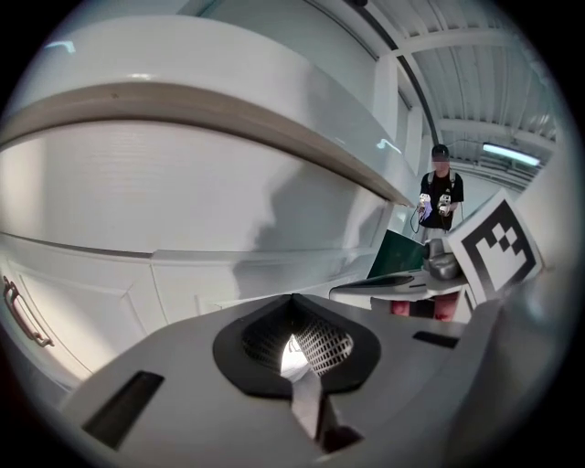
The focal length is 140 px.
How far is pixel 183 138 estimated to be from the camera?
7.6 cm

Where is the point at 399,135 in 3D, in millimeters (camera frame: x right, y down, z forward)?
(1359, -1201, 1236)

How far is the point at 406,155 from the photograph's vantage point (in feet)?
4.530

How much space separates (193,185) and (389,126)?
150.3 centimetres

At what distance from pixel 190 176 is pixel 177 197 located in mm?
19

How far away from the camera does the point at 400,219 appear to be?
156.3 cm

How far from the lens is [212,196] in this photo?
0.328 ft

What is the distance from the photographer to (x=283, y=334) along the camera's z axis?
8.8 centimetres

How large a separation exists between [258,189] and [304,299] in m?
0.096

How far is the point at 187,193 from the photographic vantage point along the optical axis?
9.1cm

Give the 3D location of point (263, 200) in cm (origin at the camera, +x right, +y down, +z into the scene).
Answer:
(-2.4, -2.7, 11.7)

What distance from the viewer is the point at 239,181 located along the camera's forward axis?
0.350 feet

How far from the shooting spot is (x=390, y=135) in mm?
901

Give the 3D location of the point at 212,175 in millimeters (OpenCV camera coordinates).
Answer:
(-62, -44, 95)

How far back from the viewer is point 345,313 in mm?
76

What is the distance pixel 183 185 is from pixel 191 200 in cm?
1.4
